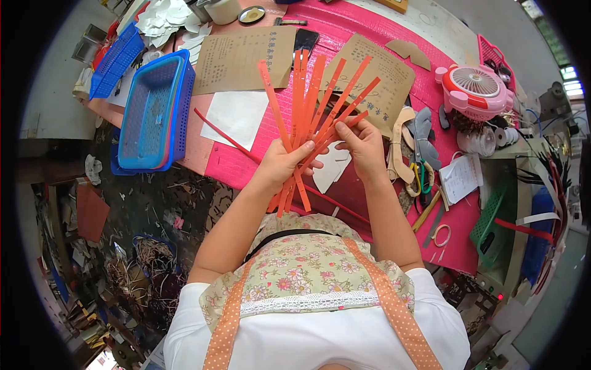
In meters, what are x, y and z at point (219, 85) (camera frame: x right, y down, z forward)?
(-0.280, -0.314, 0.507)

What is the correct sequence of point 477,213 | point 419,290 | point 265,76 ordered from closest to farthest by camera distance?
point 419,290 → point 265,76 → point 477,213

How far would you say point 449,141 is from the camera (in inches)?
20.58

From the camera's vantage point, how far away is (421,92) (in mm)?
512

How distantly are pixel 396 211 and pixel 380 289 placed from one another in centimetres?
14.8

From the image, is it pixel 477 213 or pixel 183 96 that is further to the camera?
pixel 477 213

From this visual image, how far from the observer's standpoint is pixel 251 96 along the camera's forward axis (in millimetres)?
516

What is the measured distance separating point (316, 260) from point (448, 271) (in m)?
1.82

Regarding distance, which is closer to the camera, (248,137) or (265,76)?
(265,76)

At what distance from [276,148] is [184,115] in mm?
427

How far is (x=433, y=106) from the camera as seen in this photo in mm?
517

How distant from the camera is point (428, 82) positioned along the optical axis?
1.671ft

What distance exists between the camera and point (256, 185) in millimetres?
286

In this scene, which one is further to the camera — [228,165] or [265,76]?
[228,165]

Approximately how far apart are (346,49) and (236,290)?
665 millimetres

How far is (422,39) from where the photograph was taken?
0.46 m

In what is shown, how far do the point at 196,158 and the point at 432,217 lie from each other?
823 mm

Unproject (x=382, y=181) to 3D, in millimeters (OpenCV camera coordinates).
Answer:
(126, -1, 295)

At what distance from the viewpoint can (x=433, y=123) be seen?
52.6cm

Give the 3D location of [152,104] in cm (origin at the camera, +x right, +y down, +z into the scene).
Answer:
(-56.9, -28.9, 48.2)

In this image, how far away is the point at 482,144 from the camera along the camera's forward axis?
1.308 feet

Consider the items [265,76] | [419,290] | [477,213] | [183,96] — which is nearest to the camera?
[419,290]

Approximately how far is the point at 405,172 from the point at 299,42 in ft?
1.72
